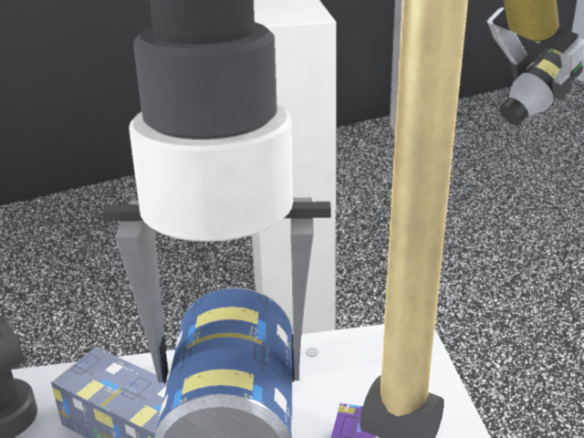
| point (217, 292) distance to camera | 18.3 inches |
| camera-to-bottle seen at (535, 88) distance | 31.3 inches |
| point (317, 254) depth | 82.0 inches |
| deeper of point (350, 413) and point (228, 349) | point (350, 413) |
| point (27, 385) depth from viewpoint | 35.6 inches |
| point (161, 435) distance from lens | 15.2 inches |
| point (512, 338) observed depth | 86.6 inches |
